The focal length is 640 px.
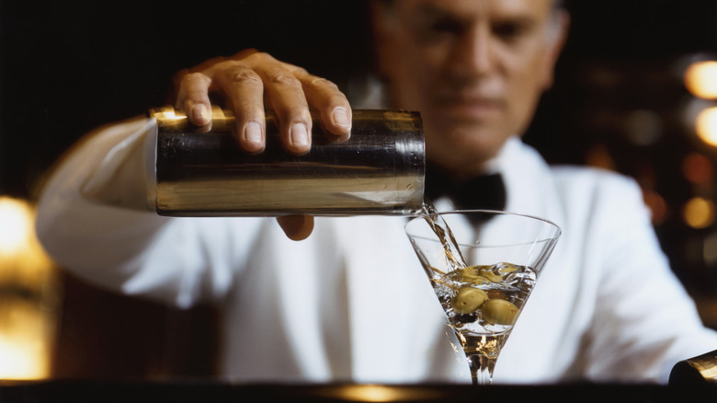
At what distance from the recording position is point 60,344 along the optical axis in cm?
184

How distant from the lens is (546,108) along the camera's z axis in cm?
250

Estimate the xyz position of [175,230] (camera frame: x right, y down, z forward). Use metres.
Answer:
(-0.39, 0.06, 1.36)

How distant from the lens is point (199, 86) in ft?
2.14

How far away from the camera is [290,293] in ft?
5.01

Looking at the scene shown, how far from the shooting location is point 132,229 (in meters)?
1.13

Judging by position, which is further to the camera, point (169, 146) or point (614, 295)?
point (614, 295)

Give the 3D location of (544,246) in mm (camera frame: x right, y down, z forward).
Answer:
(201, 48, 687)

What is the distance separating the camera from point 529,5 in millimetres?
1392

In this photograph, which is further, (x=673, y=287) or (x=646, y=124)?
(x=646, y=124)

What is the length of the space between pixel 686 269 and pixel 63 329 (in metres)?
2.42

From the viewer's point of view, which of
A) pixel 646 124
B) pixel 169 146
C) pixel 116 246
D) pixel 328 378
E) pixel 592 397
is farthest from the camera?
pixel 646 124

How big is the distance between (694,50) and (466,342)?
8.04 feet

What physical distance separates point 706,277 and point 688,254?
0.39 ft

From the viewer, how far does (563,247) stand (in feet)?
5.21

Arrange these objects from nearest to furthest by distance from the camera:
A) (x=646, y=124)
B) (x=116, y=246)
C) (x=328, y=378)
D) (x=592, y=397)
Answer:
(x=592, y=397)
(x=116, y=246)
(x=328, y=378)
(x=646, y=124)

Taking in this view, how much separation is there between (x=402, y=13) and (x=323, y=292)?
2.25 ft

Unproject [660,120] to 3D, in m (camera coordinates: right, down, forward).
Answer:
(1.30, -0.35, 2.74)

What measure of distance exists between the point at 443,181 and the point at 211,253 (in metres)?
0.57

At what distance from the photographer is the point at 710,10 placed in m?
2.49

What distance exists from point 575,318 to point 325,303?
2.02ft

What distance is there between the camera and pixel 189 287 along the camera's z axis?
151 cm

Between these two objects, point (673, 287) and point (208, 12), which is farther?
point (673, 287)
